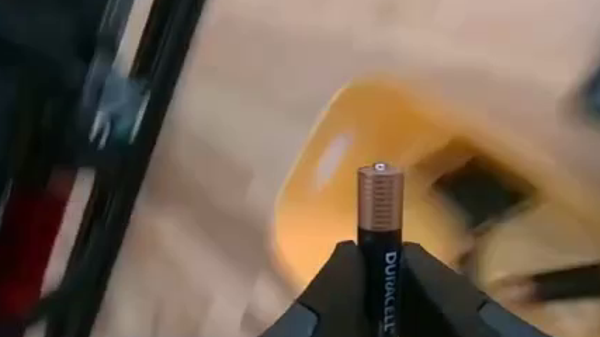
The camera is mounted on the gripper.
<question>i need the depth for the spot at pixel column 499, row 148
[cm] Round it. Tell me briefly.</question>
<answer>The depth is 21cm.</answer>
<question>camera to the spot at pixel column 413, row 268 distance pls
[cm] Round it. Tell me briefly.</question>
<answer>9cm.</answer>
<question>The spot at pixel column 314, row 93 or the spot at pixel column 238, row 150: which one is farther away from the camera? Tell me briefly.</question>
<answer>The spot at pixel column 238, row 150 is farther.</answer>
